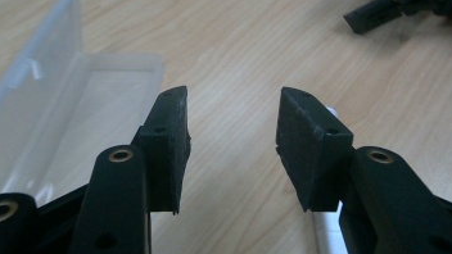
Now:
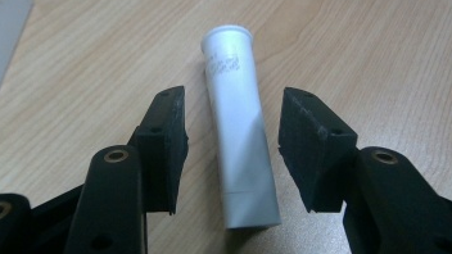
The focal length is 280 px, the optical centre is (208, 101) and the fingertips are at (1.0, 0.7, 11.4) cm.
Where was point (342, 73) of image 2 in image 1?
[406, 145]
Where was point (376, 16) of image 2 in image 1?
[435, 97]
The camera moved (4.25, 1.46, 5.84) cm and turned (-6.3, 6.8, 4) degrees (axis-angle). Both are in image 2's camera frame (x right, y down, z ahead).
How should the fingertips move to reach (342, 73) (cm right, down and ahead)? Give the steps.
Same point in image 1: (406, 145)
Lens distortion: small
With the camera's turn undone = (406, 145) rotated by (6.3, -6.8, -4) degrees = (360, 100)
Shift in y = 100 − 73 = 27 px
Pixels from centre = 100 − 101 = -1 px
Depth = (focal length × move down − pixels from centre × move ahead) ÷ shift = (280 × 1.46 − (-1) × 5.84) ÷ 27 = (408.8 − (-5.84)) ÷ 27 = 414.64 ÷ 27 = 15.4 cm
Right of the camera = (x − centre x) × depth ÷ focal length = (342 − 208) × 15.4 ÷ 280 = 7.4 cm
Down from the camera = (y − centre y) × depth ÷ focal length = (73 − 101) × 15.4 ÷ 280 = -1.5 cm
Offset = (right, down, depth) − fingertips = (7.4, -1.5, 15.4) − (1.0, 0.7, 11.4) = (6.4, -2.2, 4.0) cm
Is that point where the fingertips would close? no
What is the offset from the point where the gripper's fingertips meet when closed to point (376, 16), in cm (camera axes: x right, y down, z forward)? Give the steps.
Same point in image 1: (435, 97)
Lens distortion: small
With the camera's turn undone = (435, 97) rotated by (6.3, -6.8, -4) degrees = (385, 54)
Shift in y = 54 − 16 = 38 px
Pixels from centre = 54 − 101 = -47 px
Depth = (focal length × move down − pixels from centre × move ahead) ÷ shift = (280 × 1.46 − (-47) × 5.84) ÷ 38 = (408.8 − (-274.48)) ÷ 38 = 683.28 ÷ 38 = 18.0 cm
Right of the camera ≈ 11.0 cm
Down from the camera ≈ -5.6 cm
Offset = (right, down, depth) − fingertips = (11.0, -5.6, 18.0) − (1.0, 0.7, 11.4) = (10.0, -6.3, 6.6) cm
Is that point where the fingertips would close? no
